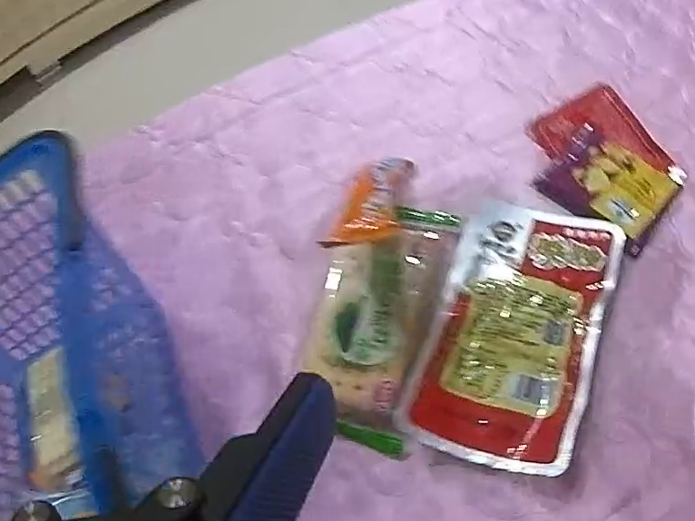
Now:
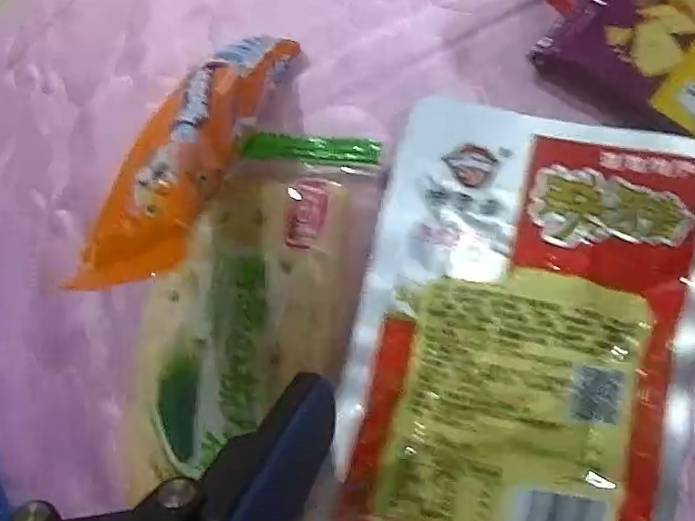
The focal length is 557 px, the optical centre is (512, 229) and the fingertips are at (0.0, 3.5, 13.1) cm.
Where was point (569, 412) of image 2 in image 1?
[541, 338]
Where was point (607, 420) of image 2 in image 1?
[558, 344]
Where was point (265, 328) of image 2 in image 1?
[399, 292]
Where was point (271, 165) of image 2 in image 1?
[403, 222]
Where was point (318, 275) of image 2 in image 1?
[425, 272]
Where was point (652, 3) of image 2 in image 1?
[597, 156]
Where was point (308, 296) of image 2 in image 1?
[420, 280]
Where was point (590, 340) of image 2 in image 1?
[553, 308]
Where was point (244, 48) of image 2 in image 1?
[389, 163]
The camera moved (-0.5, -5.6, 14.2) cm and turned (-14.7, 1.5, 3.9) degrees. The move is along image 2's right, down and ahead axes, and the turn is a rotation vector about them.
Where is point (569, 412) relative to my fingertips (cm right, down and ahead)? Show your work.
In image 1: (541, 338)
Lens distortion: small
With the camera's turn undone = (541, 338) rotated by (14.7, -1.5, -3.9) degrees = (528, 192)
Disparity in y = 192 − 412 = -220 px
Pixels from centre = 192 − 229 = -37 px
Depth = (focal length × move down − pixels from centre × move ahead) / disparity = (557 × (-5.6) − (-37) × 14.2) / (-220) = (-3119.2 − (-525.4)) / (-220) = -2593.8 / (-220) = 11.8 cm
Right of the camera ≈ 1.3 cm
Down from the camera ≈ 4.1 cm
From the fingertips = (right, down, depth) − fingertips = (1.3, 4.1, 11.8) − (0.0, 3.5, 13.1) = (1.3, 0.6, -1.3) cm
Between the fingers? yes
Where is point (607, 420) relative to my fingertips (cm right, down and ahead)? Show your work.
In image 1: (558, 344)
Lens distortion: small
With the camera's turn undone = (558, 344) rotated by (14.7, -1.5, -3.9) degrees = (545, 197)
Disparity in y = 197 − 420 = -223 px
Pixels from centre = 197 − 229 = -32 px
Depth = (focal length × move down − pixels from centre × move ahead) / disparity = (557 × (-5.6) − (-32) × 14.2) / (-223) = (-3119.2 − (-454.4)) / (-223) = -2664.8 / (-223) = 11.9 cm
Right of the camera ≈ 2.2 cm
Down from the camera ≈ 4.4 cm
From the fingertips = (right, down, depth) − fingertips = (2.2, 4.4, 11.9) − (0.0, 3.5, 13.1) = (2.2, 0.9, -1.2) cm
Between the fingers? maybe
